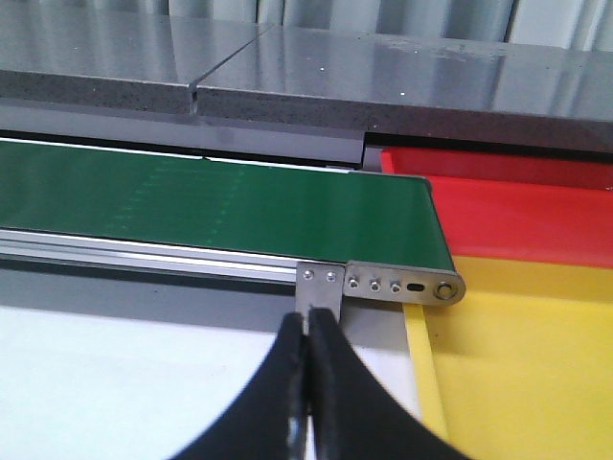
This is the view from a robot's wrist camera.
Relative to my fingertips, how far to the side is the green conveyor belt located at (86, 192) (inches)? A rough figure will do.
Just about 7in to the left.
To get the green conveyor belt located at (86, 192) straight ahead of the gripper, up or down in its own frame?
The gripper should go down.
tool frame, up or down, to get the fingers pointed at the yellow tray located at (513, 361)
You'd move down.
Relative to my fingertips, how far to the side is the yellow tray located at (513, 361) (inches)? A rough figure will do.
Just about 6in to the right.
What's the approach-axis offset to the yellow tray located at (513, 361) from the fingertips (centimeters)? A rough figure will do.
18cm.
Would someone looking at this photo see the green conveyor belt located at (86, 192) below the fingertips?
No.
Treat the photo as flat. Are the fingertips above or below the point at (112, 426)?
The fingertips appear above the point at (112, 426) in the photo.
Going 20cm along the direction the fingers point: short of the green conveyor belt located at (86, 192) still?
yes
